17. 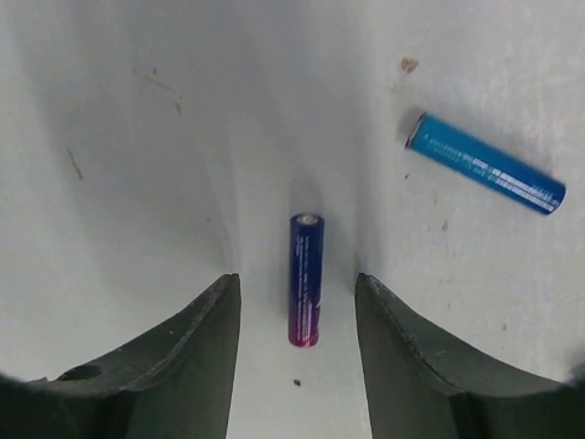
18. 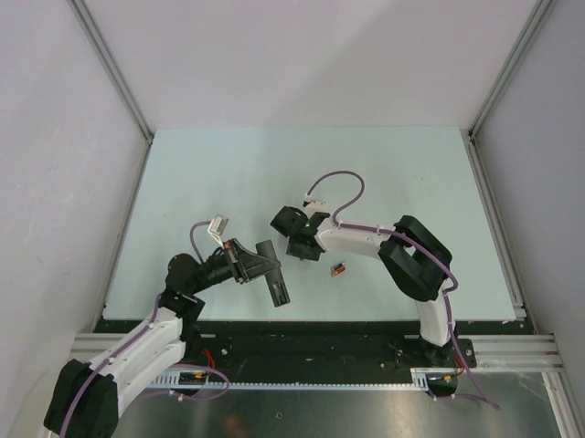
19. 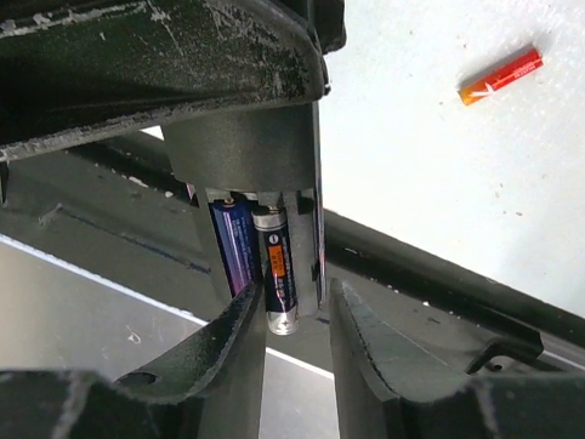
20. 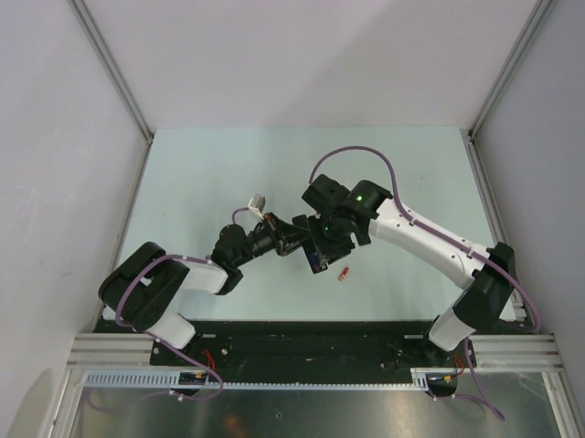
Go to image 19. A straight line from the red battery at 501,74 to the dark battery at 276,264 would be 7.2 inches long.
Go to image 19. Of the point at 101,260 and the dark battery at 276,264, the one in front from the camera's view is the dark battery at 276,264.
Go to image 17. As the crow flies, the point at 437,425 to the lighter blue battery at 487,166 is 3.2 inches.
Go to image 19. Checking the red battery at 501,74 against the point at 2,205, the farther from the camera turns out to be the point at 2,205.
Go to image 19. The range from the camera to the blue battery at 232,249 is 5.4 inches.
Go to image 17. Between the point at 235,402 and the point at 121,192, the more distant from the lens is the point at 235,402.
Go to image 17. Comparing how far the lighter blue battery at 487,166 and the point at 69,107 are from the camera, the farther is the point at 69,107.
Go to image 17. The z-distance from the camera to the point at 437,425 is 2.4 inches.
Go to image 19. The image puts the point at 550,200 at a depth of 11.4 inches.
